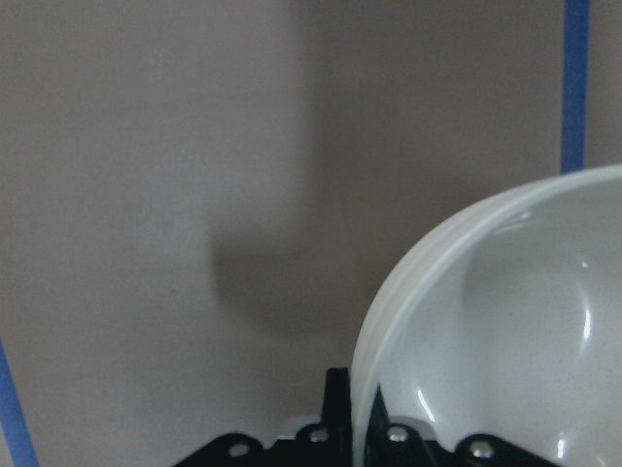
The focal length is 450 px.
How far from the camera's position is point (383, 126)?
0.173 meters

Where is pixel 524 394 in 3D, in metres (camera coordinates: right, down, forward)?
(0.096, 0.072, 0.204)

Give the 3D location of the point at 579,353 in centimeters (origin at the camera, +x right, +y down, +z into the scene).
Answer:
(11.6, 5.2, 19.6)

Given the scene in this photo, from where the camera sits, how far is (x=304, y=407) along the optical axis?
0.197m

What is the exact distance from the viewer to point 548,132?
0.589 feet

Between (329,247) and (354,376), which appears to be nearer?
(354,376)

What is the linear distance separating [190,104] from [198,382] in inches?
4.44

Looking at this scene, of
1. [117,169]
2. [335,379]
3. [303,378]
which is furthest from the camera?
[303,378]

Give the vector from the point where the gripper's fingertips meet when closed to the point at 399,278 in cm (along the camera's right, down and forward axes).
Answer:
(2.2, -4.0, 1.8)

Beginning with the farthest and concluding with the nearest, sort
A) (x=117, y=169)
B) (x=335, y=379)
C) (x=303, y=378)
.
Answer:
(x=303, y=378), (x=117, y=169), (x=335, y=379)

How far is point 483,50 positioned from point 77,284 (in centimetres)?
18.0

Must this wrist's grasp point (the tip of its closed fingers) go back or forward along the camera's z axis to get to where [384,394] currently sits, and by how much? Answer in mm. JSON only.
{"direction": "forward", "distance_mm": 37}

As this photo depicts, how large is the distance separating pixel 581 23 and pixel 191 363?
20.3cm

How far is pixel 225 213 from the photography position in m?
0.175

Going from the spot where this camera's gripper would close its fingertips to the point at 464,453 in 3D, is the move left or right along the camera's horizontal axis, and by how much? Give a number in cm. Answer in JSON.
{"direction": "right", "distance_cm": 2.2}

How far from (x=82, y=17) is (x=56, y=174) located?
0.182 feet

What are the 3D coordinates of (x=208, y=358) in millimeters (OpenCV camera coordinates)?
(-44, 51, 188)

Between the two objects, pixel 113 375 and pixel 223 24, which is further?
pixel 113 375

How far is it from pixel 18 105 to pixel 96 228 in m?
0.050

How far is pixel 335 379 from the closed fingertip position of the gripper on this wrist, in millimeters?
19

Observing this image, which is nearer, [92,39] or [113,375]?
[92,39]

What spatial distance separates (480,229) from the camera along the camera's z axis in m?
0.181

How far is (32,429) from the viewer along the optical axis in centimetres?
18.7

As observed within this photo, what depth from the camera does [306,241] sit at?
18.0 cm

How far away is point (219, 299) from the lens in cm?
18.2

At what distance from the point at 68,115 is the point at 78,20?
3.2cm

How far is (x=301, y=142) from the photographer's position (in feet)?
0.562
